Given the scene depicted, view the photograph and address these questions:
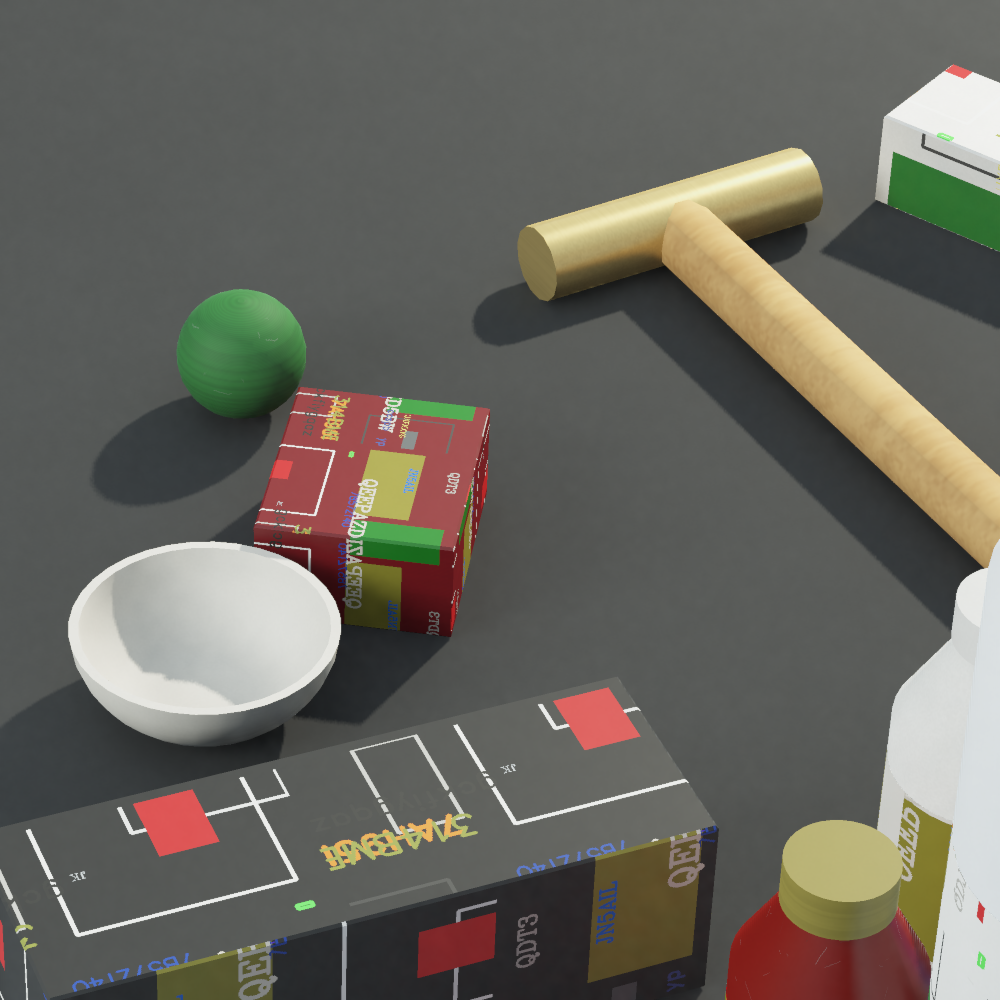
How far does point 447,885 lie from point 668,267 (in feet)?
1.260

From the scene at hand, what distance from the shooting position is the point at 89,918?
1058mm

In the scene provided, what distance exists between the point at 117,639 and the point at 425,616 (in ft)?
0.314

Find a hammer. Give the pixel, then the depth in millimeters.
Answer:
(771,318), 1355 millimeters

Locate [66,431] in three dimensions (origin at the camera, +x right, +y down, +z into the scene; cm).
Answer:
(-14.3, -2.3, 132.8)

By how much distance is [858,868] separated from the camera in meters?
1.000

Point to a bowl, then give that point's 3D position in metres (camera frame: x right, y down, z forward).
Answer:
[204,641], at (-0.091, 0.044, 1.238)

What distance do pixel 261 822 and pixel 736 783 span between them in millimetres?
175

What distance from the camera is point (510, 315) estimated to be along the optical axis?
1.390 m

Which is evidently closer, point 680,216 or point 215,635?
point 215,635

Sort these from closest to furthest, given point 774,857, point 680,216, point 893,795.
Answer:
point 893,795 → point 774,857 → point 680,216

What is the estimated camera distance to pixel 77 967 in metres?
1.043

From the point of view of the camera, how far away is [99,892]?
1066 mm

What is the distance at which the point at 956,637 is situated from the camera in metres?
1.058

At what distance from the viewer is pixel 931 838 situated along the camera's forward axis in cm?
107.7

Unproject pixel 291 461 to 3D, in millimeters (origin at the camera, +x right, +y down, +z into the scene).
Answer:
(-65, -12, 1261)

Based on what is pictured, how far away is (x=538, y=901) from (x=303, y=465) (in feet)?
0.734

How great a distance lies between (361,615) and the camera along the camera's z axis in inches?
49.20

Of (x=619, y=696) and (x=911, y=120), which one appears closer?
(x=619, y=696)
